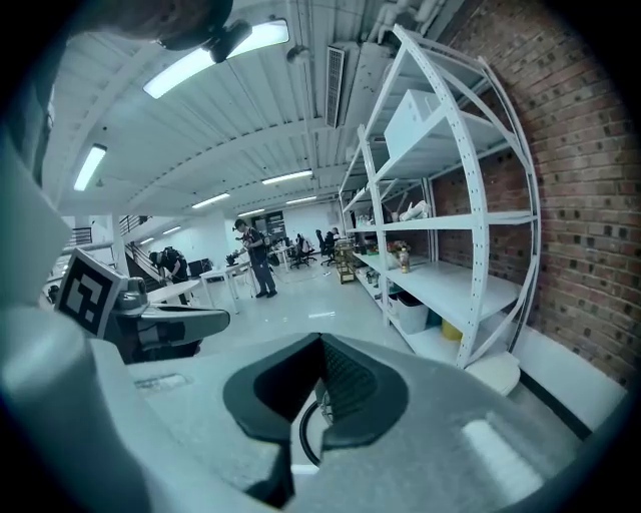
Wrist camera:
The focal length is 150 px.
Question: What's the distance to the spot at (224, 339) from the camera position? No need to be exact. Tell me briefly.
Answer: The camera depth at the spot at (224, 339) is 1.5 meters.

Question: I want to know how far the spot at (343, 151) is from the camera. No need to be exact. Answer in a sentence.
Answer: Seen from the camera, the spot at (343, 151) lies at a depth of 3.1 meters.

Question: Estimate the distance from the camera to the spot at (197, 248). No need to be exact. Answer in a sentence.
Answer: From where the picture was taken, the spot at (197, 248) is about 4.5 meters away.

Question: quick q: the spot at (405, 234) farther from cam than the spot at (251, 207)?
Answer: no

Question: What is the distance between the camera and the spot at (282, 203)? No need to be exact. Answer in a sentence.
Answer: By my estimate, the spot at (282, 203) is 4.7 meters from the camera.

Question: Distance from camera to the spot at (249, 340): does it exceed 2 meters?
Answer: no

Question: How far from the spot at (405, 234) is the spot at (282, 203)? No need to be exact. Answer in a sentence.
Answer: A straight line from the spot at (282, 203) to the spot at (405, 234) would be 4.0 meters long.

